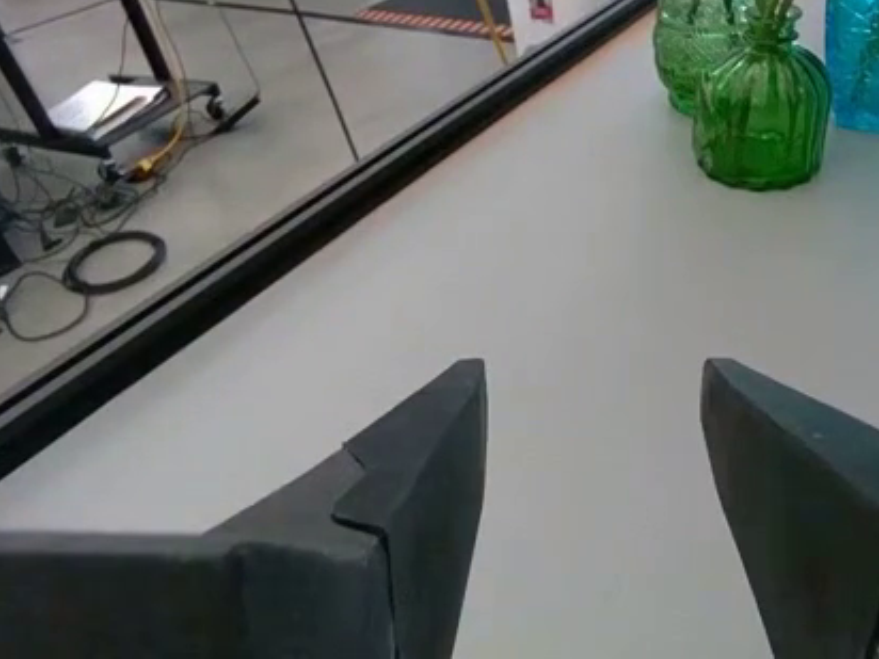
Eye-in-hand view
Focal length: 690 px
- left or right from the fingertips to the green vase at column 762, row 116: right
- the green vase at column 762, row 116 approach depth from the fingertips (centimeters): 25.0
